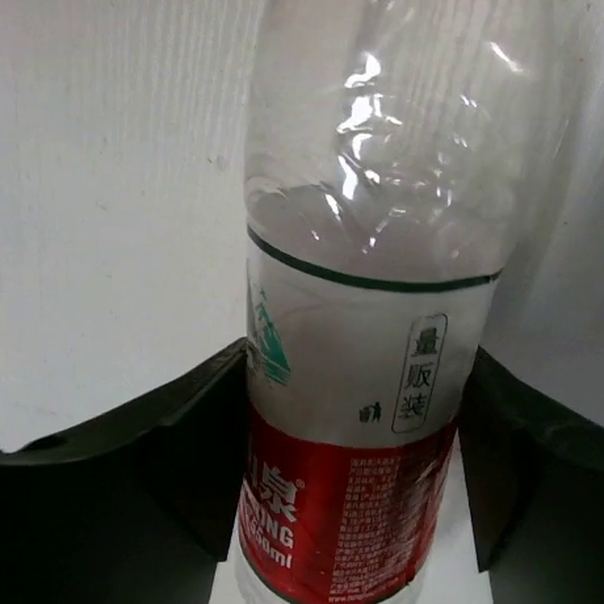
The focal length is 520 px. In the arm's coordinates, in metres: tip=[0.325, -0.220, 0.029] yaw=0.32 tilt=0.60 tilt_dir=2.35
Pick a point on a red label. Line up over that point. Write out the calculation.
Red label: pixel (336, 519)
Spot straight below the gripper: (356, 351)
Offset right in the picture ≈ 0.010 m, ignoring height (the point only appears left of the landing spot because of the viewpoint)
Offset up in the picture ≈ -0.021 m
Picture right, in the arm's axes = (cos(yaw), sin(yaw)) = (cos(0.32), sin(0.32)) = (0.949, 0.315)
Picture up, in the arm's axes = (-sin(yaw), cos(yaw)) = (-0.315, 0.949)
Move = offset right · picture right + offset up · picture up = 0.010 · (0.949, 0.315) + (-0.021) · (-0.315, 0.949) = (0.016, -0.017) m
Goal = tip + move = (0.325, -0.220) + (0.016, -0.017) = (0.341, -0.237) m
Distance to move = √(0.016² + (-0.017)²) = 0.023 m
Lined up before the move (within 0.02 m)? 0.023 ≥ 0.02, so no
